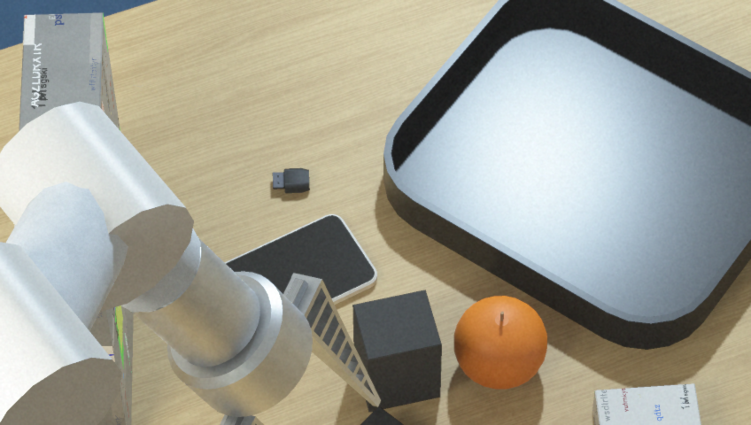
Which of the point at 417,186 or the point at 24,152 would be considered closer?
the point at 24,152

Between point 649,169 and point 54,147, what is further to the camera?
point 649,169

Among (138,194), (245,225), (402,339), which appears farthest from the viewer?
(245,225)

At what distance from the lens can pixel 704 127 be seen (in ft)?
6.91

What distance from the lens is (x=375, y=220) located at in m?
2.06

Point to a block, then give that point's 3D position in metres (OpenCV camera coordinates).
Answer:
(399, 348), at (0.017, 0.096, 1.912)

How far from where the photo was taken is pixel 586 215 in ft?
6.76

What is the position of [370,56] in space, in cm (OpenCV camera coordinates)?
(-0.4, -12.5, 215.1)

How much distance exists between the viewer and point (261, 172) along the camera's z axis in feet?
6.86

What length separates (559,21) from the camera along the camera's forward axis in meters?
2.17

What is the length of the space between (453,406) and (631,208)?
0.22 metres

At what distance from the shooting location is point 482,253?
79.67 inches

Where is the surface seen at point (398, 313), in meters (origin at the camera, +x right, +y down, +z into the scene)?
(0.017, 0.073, 1.928)

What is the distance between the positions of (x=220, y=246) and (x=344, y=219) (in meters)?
0.10

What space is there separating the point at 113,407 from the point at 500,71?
0.45 meters

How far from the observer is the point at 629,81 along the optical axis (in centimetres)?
213.2

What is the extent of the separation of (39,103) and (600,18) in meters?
0.55

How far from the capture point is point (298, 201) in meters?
2.07
